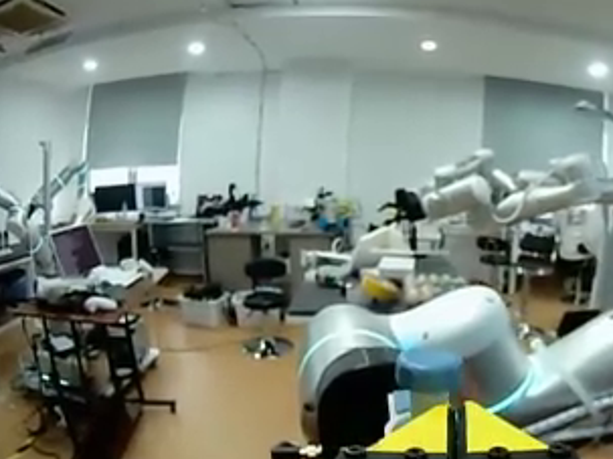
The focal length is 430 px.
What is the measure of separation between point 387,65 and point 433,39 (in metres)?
1.12

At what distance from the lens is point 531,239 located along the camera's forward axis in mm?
3335

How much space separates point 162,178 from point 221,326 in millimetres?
2656

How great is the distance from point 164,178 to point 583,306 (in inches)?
201.27

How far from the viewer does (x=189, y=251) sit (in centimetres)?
511.7

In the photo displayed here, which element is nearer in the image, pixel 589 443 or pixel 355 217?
pixel 589 443

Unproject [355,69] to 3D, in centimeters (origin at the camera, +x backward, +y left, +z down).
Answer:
(-486.1, -48.6, -189.0)

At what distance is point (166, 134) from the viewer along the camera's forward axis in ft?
17.45

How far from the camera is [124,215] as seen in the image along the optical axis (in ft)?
16.97

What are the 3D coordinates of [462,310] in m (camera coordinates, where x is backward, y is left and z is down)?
(-0.359, -0.137, 0.073)

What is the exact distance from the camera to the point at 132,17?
3.39m

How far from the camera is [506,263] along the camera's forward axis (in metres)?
3.51

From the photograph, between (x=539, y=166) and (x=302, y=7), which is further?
(x=539, y=166)

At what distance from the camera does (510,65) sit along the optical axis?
161.38 inches

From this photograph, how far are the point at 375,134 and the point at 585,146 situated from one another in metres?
2.71

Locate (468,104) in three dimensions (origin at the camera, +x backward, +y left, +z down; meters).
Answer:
(-4.708, -1.852, -1.525)

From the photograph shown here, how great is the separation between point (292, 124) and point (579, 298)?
371.2cm

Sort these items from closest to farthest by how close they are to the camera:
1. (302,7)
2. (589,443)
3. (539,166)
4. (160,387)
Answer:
(589,443)
(160,387)
(302,7)
(539,166)

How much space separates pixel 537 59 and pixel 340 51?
6.768ft

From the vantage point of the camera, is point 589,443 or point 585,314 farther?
point 585,314

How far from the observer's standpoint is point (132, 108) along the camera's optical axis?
536.5 cm

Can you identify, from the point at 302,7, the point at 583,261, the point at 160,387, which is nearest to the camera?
the point at 160,387

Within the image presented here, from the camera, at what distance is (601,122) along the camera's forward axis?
4.49 m
